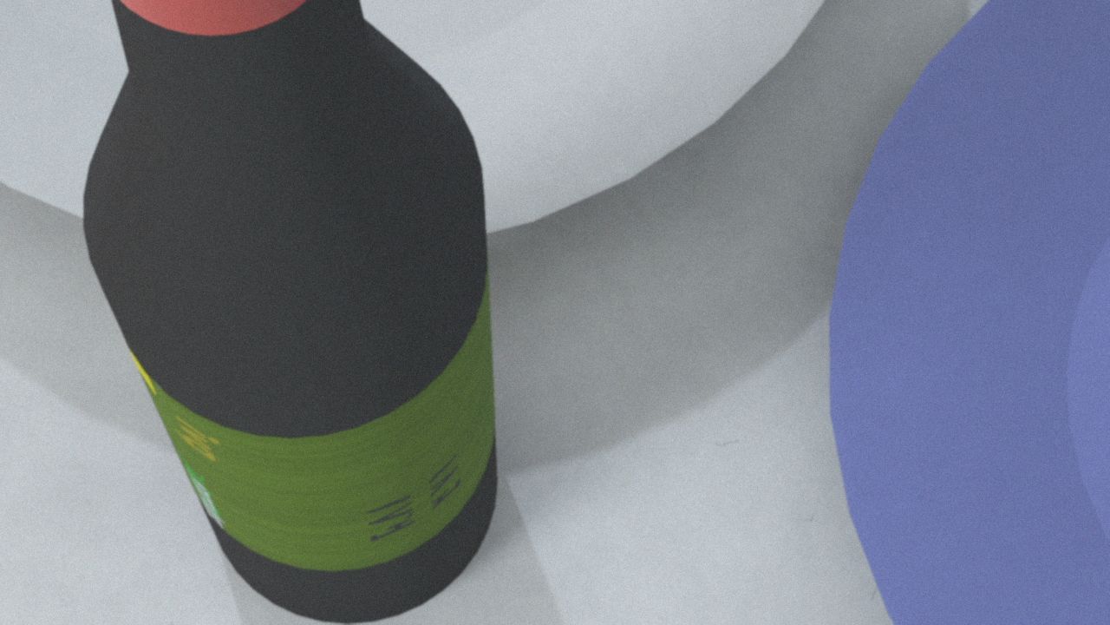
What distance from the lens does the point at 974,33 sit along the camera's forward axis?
48.2 cm

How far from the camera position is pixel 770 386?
47.0 cm

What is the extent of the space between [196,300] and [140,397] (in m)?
0.16

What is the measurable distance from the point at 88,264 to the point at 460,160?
0.579 ft

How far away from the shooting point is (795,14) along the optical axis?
0.48m

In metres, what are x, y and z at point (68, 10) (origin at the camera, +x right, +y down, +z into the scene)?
(-0.108, -0.067, 0.494)

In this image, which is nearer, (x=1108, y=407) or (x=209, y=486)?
(x=209, y=486)

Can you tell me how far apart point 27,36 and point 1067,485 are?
0.795 ft

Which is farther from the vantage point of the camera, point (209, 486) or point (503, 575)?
point (503, 575)

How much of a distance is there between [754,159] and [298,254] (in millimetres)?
205

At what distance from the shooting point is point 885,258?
18.26 inches

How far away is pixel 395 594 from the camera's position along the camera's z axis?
436 mm

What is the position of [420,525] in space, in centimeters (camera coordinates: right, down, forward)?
(-2.4, 3.9, 40.4)

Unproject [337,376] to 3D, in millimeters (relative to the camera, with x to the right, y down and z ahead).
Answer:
(-31, 9, 323)

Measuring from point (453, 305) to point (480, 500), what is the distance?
0.11 m

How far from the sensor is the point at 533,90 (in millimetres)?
484

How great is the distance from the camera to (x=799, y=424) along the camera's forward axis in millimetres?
467

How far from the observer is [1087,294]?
0.47 m

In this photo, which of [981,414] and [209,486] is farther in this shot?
[981,414]

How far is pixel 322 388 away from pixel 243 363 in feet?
0.04

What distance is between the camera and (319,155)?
0.956 feet
